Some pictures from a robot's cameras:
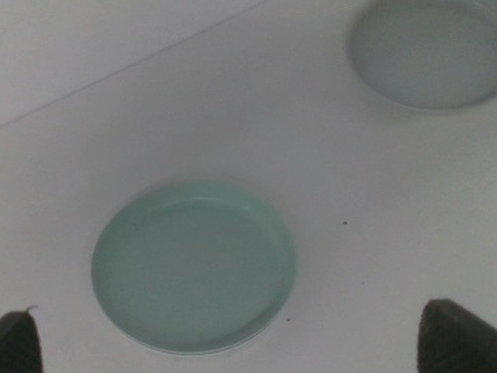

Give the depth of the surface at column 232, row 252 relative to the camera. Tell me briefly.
Estimated at 57.8 cm.
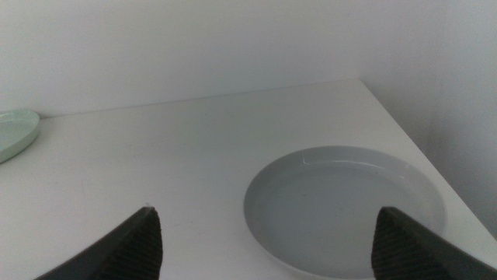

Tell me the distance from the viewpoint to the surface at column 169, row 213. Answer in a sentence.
It's 38.0 cm away.
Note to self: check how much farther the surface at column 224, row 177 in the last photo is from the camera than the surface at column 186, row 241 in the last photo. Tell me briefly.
About 8.2 cm further away.
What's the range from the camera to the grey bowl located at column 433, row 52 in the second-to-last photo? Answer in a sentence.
I'd estimate 76.6 cm.
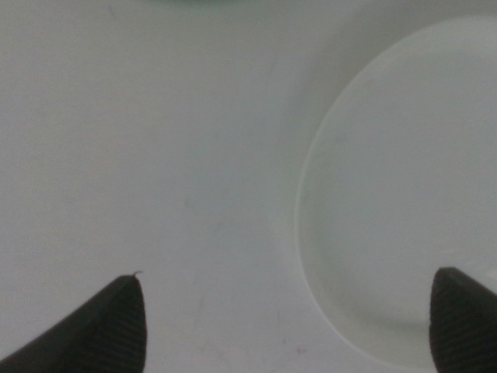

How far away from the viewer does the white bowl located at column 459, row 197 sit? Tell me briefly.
25.2 cm from the camera.
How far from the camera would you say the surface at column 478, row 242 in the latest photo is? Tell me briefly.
Somewhere near 26.0 cm.
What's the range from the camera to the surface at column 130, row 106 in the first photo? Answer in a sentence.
The camera is 71.1 cm from the surface at column 130, row 106 in the first photo.
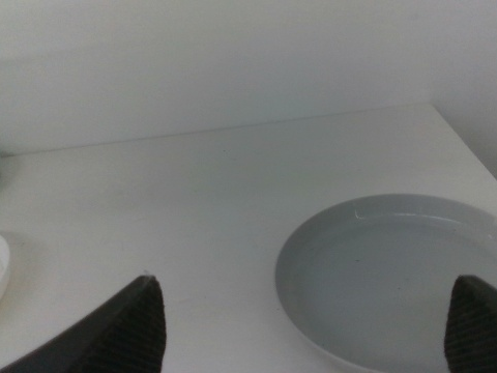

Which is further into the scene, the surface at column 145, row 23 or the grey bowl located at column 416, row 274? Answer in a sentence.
It would be the surface at column 145, row 23.
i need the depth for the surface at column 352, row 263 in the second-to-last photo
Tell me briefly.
Maybe 24.7 cm.
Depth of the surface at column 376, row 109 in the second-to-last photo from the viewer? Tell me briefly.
Roughly 23.2 cm.
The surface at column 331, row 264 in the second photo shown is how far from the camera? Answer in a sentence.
The surface at column 331, row 264 in the second photo shown sits about 30.1 cm away.
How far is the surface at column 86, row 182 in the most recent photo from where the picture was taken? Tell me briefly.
Roughly 55.9 cm from the viewpoint.
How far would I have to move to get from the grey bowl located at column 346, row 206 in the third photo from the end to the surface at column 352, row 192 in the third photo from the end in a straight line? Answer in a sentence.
They're about 2.4 cm apart.
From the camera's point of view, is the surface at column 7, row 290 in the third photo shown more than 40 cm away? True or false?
false
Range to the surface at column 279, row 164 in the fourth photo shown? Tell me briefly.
Close to 53.4 cm.
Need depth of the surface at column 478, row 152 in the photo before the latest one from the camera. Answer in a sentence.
I'd say 24.9 cm.
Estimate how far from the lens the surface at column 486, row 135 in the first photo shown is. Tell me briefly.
Approximately 67.8 cm.
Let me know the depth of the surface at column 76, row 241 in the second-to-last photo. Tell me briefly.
About 22.3 cm from the camera.
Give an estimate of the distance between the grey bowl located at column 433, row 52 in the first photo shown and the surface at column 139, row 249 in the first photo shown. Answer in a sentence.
They're about 43.6 cm apart.
